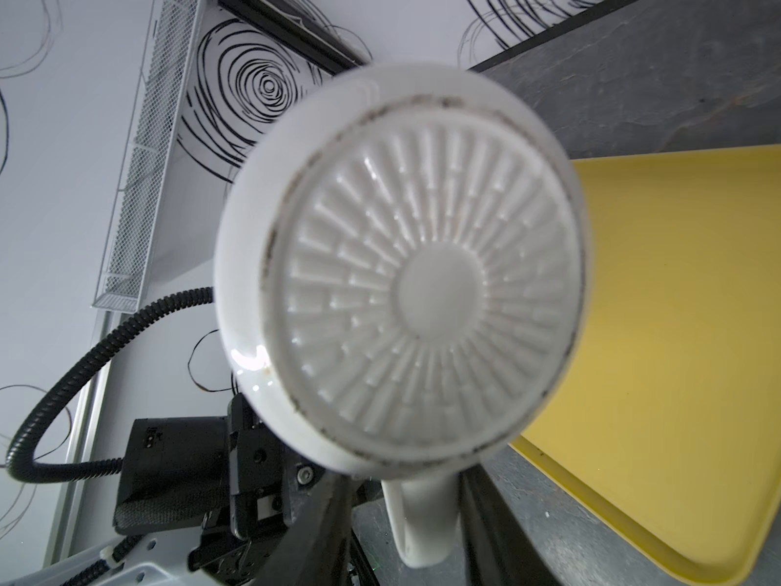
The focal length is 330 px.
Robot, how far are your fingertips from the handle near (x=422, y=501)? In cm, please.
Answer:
1.0 centimeters
